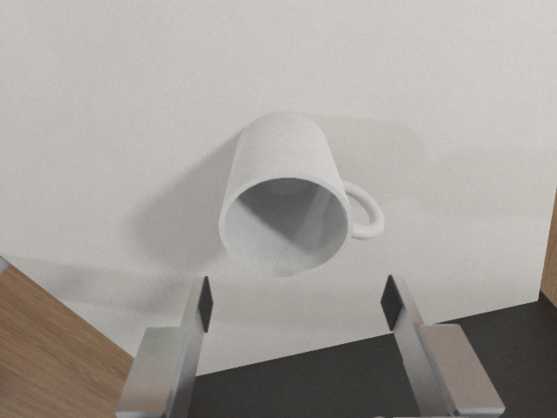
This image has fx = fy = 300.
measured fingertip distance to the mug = 11.9 centimetres
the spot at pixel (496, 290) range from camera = 35.9 centimetres
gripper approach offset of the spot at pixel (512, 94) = 13.9 centimetres
